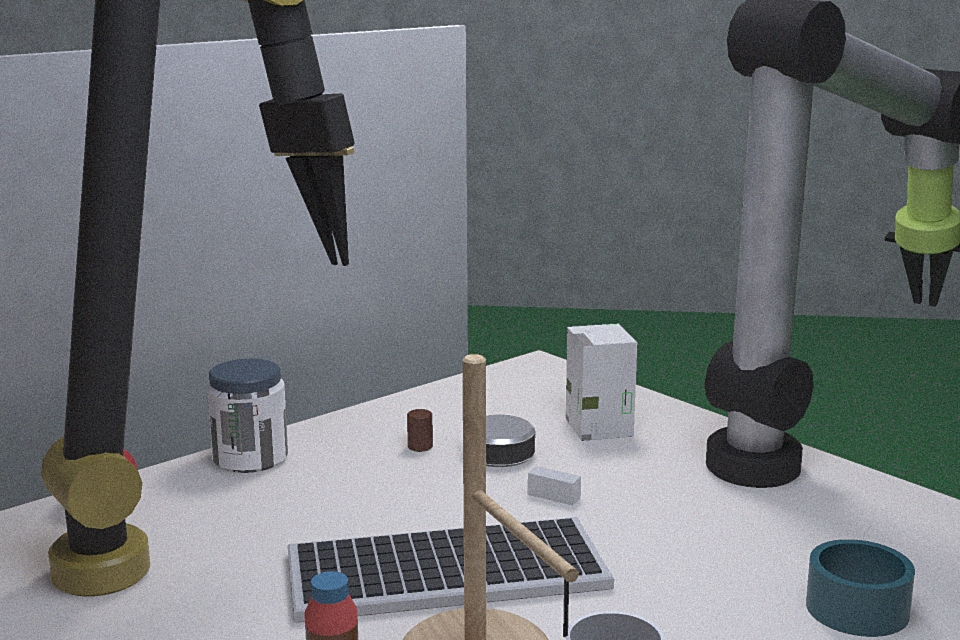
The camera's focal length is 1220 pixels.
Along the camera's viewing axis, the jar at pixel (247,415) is 1.39m out.
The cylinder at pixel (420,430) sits 1.47m from the camera.
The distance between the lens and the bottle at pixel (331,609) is 0.99m.
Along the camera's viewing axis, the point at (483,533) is 1.01m out.
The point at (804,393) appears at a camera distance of 1.38m.
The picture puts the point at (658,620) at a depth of 1.11m.
